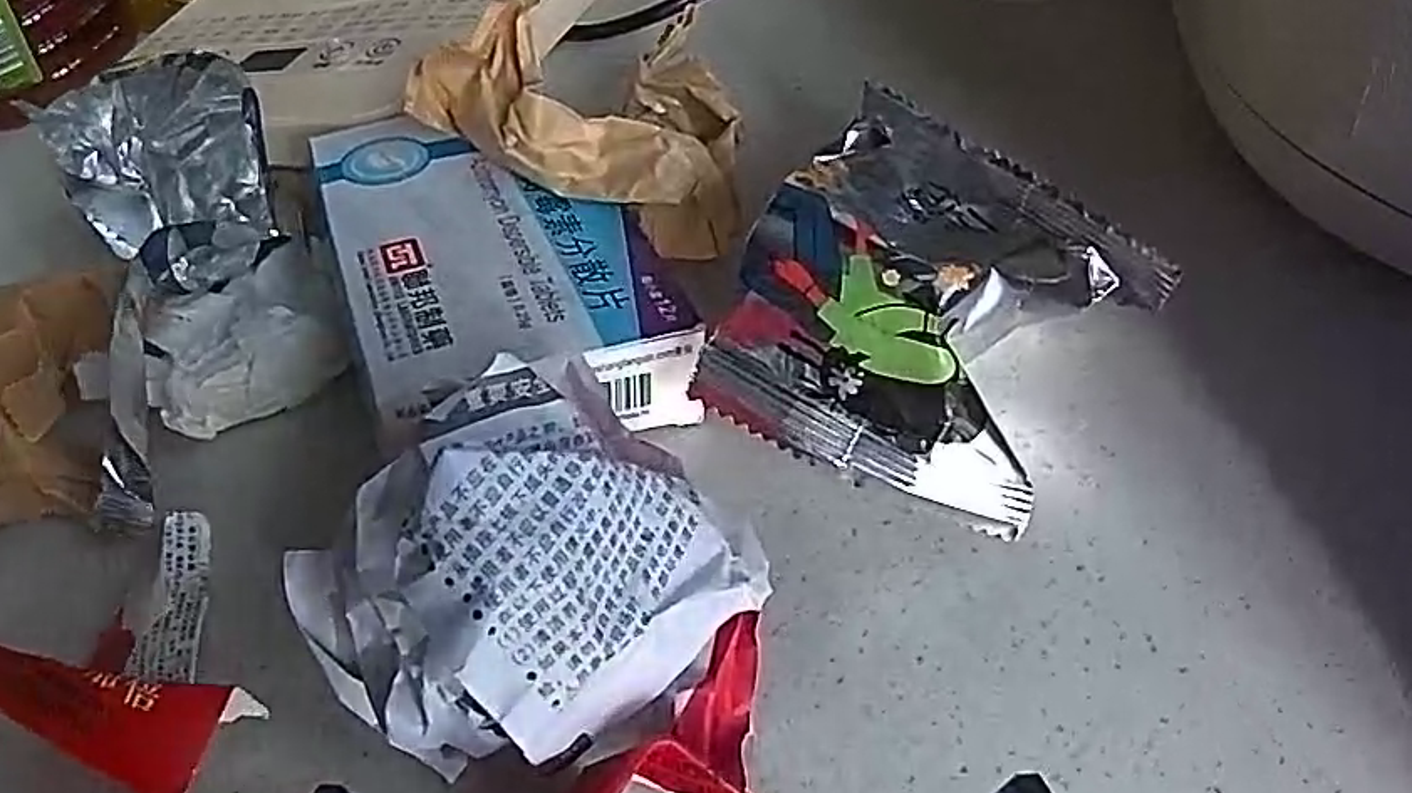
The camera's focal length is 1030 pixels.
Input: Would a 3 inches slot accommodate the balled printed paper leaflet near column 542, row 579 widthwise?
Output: Yes.
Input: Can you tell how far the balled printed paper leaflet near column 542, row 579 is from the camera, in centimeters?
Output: Estimated at 12.0 centimeters.
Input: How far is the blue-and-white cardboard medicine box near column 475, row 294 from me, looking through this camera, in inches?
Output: 7.6 inches, roughly.
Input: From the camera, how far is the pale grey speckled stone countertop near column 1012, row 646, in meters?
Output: Approximately 0.168 meters.
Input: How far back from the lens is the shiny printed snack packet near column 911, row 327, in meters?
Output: Close to 0.159 meters.
